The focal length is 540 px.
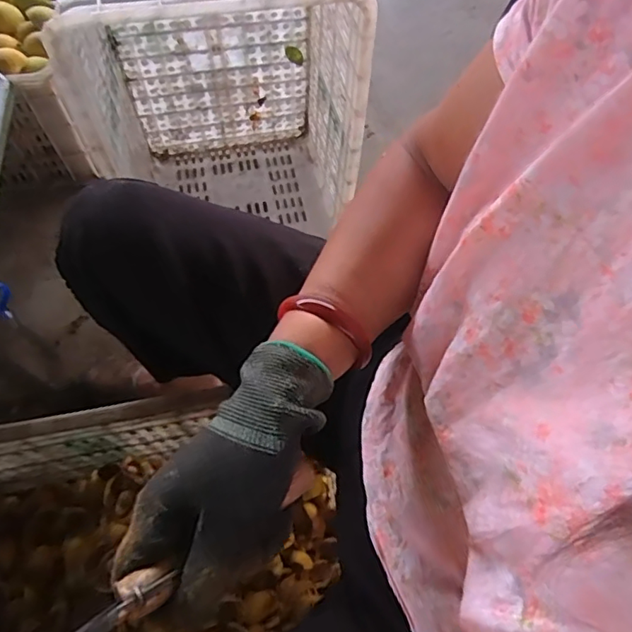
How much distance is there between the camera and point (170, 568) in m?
0.284

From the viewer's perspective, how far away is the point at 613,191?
0.216 m

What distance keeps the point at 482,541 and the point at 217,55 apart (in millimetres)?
831

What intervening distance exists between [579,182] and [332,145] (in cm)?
69.3

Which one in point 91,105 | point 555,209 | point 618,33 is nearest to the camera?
point 618,33

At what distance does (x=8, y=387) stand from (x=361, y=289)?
60.9 centimetres

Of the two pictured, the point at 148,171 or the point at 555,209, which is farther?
the point at 148,171

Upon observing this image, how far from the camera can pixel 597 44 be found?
216 millimetres

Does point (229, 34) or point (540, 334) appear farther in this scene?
point (229, 34)

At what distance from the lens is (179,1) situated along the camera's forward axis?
52.5 centimetres

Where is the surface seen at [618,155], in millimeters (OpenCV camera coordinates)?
(123, -66, 209)

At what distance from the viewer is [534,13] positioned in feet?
0.821

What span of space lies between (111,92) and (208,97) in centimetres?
23.7

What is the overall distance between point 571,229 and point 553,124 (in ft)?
0.175

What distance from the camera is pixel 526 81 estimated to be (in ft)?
0.828

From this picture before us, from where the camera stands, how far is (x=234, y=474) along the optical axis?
11.49 inches

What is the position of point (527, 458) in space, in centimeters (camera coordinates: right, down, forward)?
(10.0, 6.5, 26.2)

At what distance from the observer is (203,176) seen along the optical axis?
1.042 m

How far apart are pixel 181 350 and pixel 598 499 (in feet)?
1.172

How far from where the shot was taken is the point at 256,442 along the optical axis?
0.299 metres

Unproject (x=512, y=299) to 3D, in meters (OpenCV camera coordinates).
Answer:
(0.101, -0.010, 0.275)

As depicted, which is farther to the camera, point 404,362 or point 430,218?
point 404,362

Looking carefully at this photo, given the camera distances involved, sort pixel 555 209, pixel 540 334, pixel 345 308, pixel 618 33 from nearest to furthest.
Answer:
1. pixel 618 33
2. pixel 555 209
3. pixel 540 334
4. pixel 345 308
